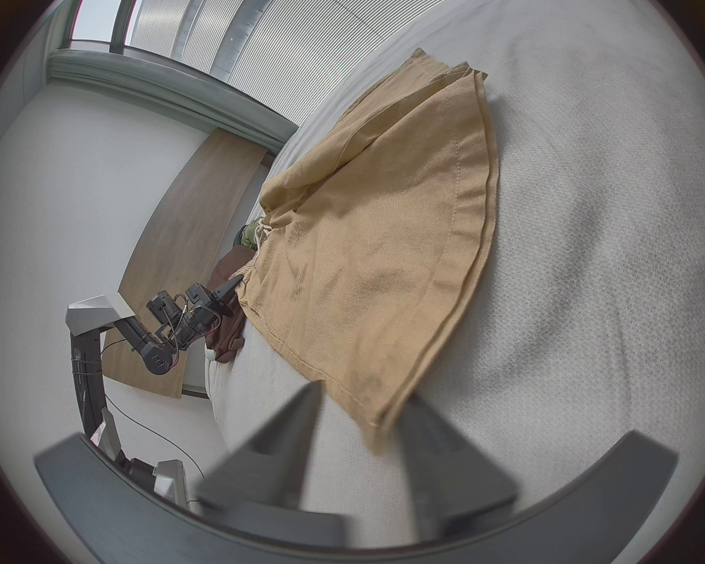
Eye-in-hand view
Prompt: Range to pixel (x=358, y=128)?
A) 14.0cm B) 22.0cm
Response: A

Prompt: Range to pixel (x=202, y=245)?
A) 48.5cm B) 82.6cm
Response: B

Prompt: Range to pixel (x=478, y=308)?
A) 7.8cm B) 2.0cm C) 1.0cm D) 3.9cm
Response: A

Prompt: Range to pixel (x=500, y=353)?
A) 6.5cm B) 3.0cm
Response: A

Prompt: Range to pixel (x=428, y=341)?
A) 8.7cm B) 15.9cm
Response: A

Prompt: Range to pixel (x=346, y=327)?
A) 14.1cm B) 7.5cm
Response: A

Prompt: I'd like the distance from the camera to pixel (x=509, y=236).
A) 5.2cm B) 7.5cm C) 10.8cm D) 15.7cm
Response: B

